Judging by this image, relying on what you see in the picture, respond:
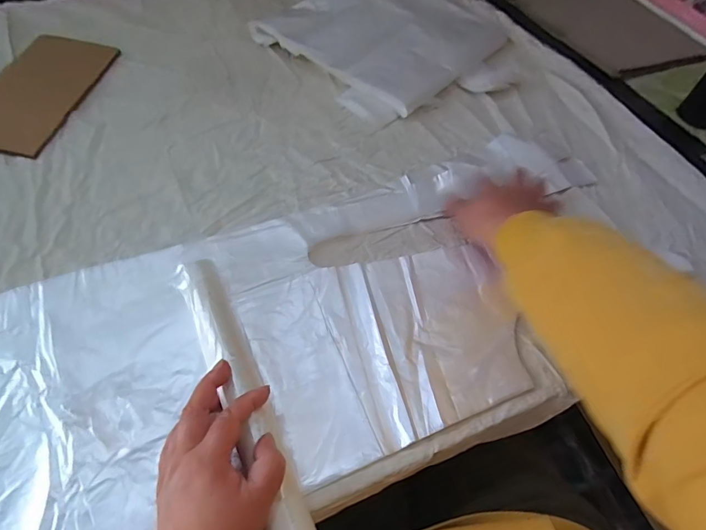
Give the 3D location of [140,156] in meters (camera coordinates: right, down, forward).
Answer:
(-0.284, -0.142, 0.593)

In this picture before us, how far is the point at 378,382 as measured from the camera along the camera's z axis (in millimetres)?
426

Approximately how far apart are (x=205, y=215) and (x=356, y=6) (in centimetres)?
49.3

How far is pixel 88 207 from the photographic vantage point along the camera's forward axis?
1.750 feet

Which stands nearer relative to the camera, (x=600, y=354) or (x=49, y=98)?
(x=600, y=354)

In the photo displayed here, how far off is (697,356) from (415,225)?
34.1 centimetres

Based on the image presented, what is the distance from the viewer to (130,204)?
545 mm

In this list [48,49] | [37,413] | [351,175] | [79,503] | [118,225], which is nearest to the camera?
[79,503]

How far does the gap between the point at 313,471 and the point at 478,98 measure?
1.955 ft

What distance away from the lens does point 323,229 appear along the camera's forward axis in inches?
20.75

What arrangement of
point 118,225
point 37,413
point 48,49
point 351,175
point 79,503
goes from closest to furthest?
point 79,503
point 37,413
point 118,225
point 351,175
point 48,49

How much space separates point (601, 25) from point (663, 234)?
0.496 meters

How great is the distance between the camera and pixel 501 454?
1.871 ft

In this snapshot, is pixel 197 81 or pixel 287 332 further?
pixel 197 81

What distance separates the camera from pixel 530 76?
739 mm

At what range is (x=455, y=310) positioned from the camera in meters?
0.485

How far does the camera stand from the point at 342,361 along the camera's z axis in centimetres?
43.8

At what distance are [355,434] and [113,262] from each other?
1.054 ft

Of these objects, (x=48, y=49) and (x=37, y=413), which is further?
(x=48, y=49)

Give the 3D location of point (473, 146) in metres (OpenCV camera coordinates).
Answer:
(0.173, -0.167, 0.648)

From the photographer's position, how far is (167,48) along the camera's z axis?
712 millimetres

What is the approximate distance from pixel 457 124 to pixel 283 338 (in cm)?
43.3

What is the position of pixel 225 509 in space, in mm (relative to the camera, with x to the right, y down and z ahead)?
(-93, 179, 300)
